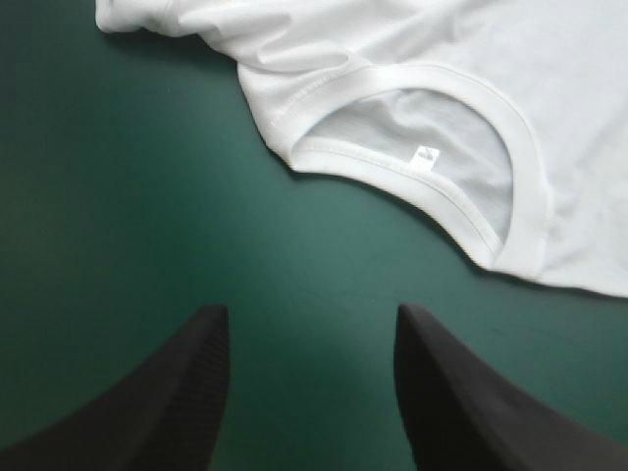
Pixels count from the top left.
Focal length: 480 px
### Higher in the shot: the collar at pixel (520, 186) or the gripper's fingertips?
The collar at pixel (520, 186) is higher in the shot.

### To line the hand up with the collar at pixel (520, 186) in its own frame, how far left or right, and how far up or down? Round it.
It's 14 centimeters right and 3 centimeters down.

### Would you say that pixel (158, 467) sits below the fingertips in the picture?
Yes.

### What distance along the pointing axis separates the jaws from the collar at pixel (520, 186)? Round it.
Approximately 20 centimeters.

